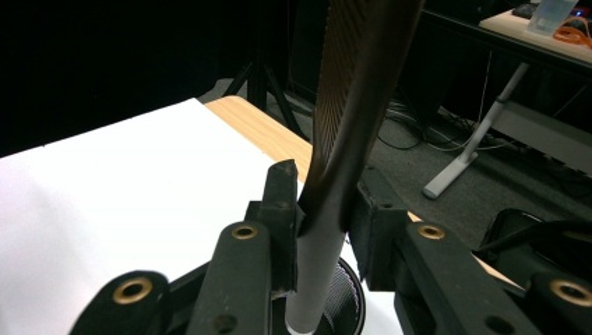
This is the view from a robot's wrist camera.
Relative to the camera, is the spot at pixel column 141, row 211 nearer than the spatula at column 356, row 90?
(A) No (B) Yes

(A) No

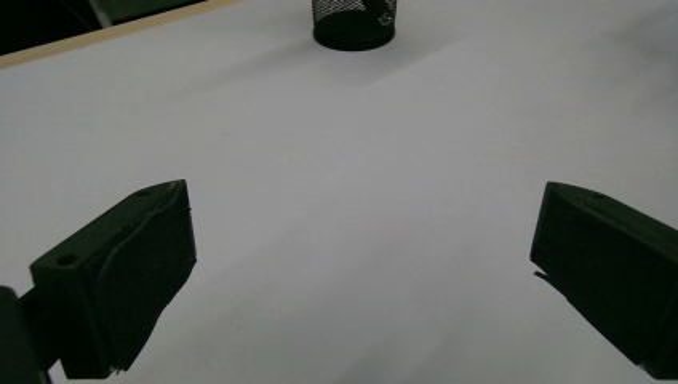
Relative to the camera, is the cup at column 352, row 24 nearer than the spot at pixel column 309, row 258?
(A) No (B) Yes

(A) No

